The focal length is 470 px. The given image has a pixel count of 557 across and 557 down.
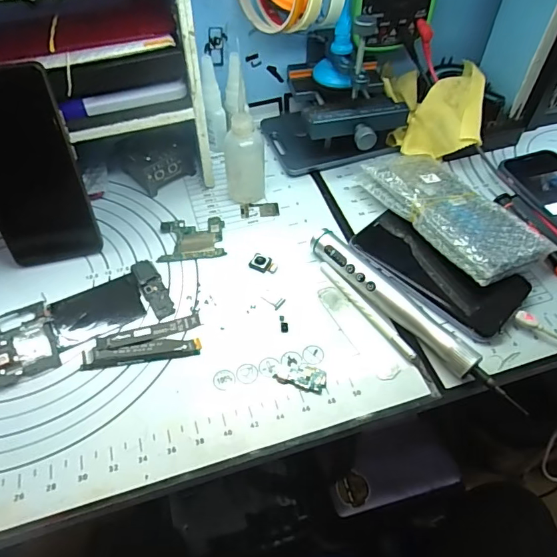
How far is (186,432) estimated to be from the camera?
33.2 cm

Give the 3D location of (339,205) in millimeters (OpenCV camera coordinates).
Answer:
(62, -74, 475)

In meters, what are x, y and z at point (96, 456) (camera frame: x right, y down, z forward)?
(-0.125, 0.122, 0.321)

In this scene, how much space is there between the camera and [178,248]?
435mm

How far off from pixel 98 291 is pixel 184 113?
6.85 inches

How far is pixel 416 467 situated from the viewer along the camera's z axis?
77.2 centimetres

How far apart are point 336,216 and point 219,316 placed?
159 mm

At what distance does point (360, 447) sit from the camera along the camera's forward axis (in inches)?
30.59

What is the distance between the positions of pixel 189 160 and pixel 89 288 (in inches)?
6.77

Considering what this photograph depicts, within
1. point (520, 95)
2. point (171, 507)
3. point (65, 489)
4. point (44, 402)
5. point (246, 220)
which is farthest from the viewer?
point (171, 507)

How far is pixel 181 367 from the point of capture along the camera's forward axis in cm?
36.3

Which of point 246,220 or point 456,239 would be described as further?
point 246,220

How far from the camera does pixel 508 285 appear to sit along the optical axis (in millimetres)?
404

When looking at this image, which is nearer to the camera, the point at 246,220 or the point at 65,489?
the point at 65,489

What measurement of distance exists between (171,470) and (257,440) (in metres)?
0.061

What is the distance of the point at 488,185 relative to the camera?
49.0cm

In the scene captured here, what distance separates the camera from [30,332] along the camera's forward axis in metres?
0.378

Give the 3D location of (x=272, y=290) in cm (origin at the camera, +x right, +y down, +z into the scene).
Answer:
(-0.6, 1.1, 40.7)

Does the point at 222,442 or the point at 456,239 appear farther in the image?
the point at 456,239

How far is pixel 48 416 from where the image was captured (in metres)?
0.339

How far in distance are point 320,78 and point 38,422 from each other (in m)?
0.398

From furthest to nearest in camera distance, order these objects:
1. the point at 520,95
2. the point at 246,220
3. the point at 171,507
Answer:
1. the point at 171,507
2. the point at 520,95
3. the point at 246,220

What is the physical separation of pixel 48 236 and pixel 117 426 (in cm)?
26.2
